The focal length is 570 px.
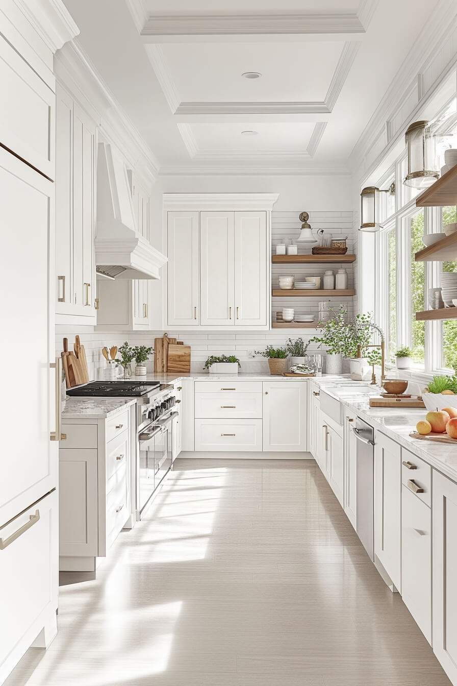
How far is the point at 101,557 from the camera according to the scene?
3.17m

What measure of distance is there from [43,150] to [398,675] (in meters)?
2.49

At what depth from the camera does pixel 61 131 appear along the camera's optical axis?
3297 mm

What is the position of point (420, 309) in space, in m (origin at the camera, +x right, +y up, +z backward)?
(1.44, 0.25, -4.25)

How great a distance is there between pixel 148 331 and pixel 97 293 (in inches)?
43.1

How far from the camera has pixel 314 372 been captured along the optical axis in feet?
19.4

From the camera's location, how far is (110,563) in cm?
330

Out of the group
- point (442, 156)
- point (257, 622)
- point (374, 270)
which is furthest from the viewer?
point (374, 270)

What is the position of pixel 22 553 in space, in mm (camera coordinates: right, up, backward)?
(-758, -775, -2088)

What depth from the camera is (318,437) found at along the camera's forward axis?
203 inches

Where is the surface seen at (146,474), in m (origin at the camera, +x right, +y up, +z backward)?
(-0.58, -0.94, -4.04)

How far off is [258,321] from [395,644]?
13.4ft

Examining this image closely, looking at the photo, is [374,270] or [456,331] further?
[374,270]

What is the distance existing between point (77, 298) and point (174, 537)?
1.67m

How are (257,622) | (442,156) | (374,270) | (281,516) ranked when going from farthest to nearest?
1. (374,270)
2. (281,516)
3. (442,156)
4. (257,622)

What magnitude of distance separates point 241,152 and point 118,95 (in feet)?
6.31

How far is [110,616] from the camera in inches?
104

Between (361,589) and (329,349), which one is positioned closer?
(361,589)

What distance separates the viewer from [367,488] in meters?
3.06

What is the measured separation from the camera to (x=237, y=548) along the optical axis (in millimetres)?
3510

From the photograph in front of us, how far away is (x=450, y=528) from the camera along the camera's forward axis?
1804mm

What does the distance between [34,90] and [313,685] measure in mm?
2488

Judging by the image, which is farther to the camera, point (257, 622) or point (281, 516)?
point (281, 516)
